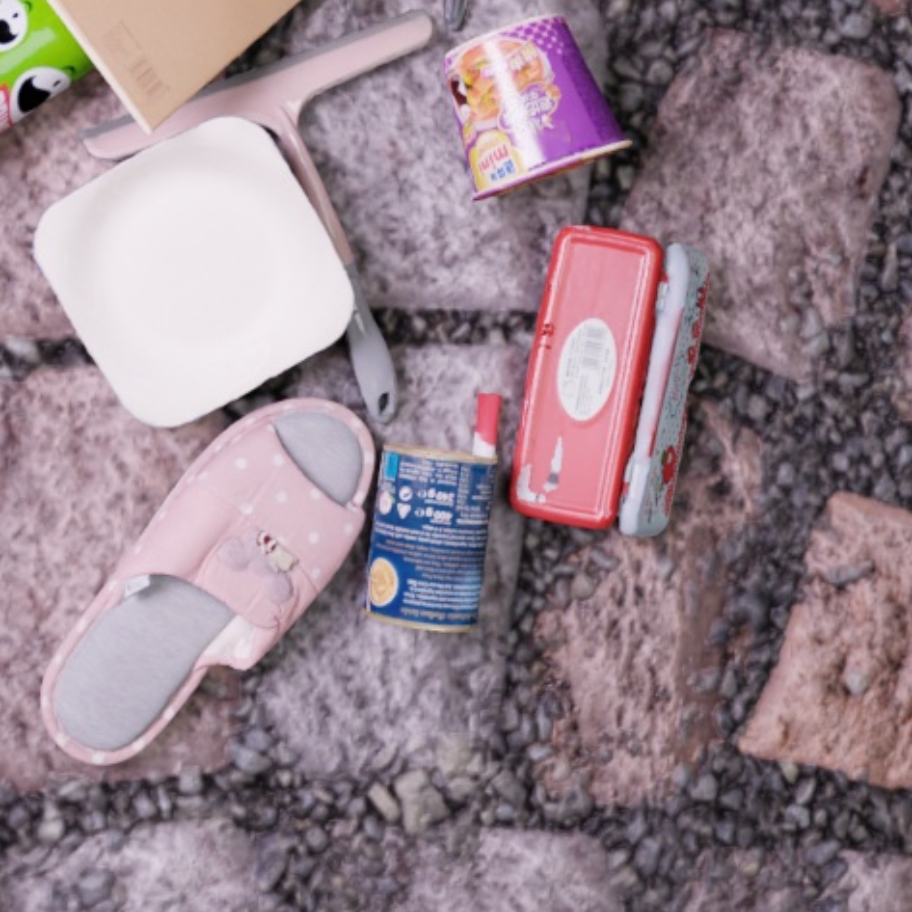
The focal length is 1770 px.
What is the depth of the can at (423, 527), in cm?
114.0
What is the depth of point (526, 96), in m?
1.10
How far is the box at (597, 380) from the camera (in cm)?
120.6
